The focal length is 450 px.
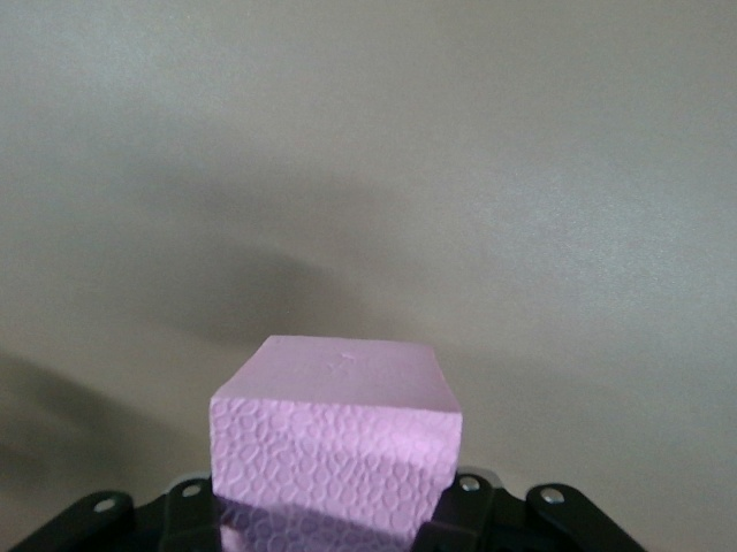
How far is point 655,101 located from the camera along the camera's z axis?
10.17 inches

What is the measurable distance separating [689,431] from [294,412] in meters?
0.298

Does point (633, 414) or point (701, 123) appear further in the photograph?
point (633, 414)

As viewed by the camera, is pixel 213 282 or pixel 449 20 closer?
pixel 449 20

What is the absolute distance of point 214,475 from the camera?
0.353 ft

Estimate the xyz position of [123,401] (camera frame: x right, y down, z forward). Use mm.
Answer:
(-179, 90, 319)

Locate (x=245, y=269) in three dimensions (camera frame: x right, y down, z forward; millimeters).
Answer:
(-83, -5, 296)

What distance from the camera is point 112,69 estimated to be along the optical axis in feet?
0.932

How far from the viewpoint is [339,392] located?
0.111m

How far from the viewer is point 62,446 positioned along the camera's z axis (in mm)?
330

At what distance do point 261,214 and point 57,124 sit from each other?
150 millimetres

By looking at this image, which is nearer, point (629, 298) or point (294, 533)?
point (294, 533)

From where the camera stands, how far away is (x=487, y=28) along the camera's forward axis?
0.854ft

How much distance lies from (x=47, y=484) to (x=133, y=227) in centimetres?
21.3

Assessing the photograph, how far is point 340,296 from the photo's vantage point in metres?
0.293

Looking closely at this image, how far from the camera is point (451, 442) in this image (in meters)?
0.105

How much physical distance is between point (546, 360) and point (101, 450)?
1.064ft
